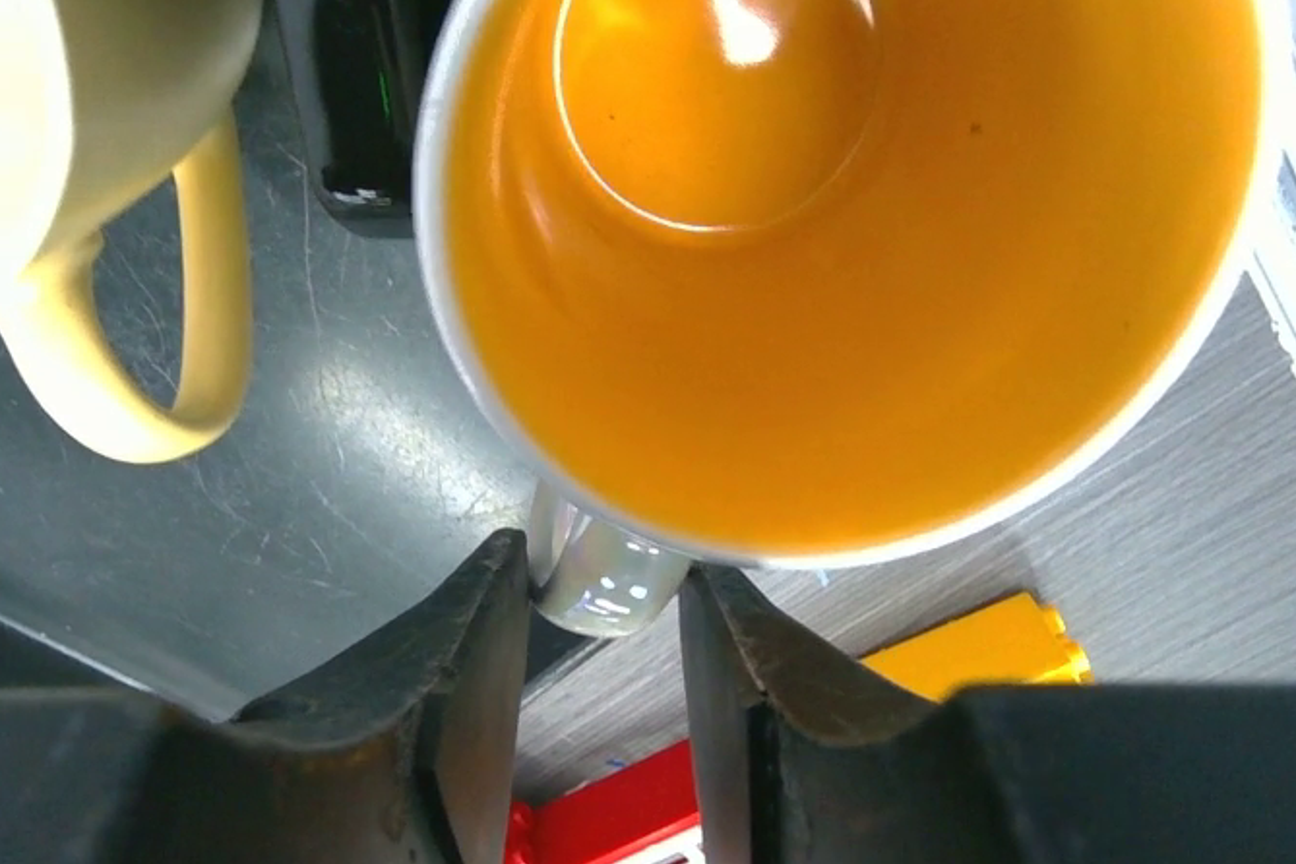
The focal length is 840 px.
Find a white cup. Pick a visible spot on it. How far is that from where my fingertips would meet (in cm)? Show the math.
Where the fingertips would meet: at (602, 558), depth ≈ 14.9 cm
White cup: at (835, 233), depth ≈ 15.6 cm
Ahead = object depth - fingertip depth = 15.6 - 14.9 = 0.7 cm
Right of the fingertips ≈ 4.3 cm
Down from the fingertips ≈ -6.0 cm
Total distance = sqrt(ahead^2 + right^2 + down^2) = sqrt(0.7^2 + 4.3^2 + (-6.0)^2) = 7.4 cm
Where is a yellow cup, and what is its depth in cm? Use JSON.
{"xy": [2, 155], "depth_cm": 9.6}
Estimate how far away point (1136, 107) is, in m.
0.10
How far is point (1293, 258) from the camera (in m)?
0.27
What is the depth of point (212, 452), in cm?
23.9
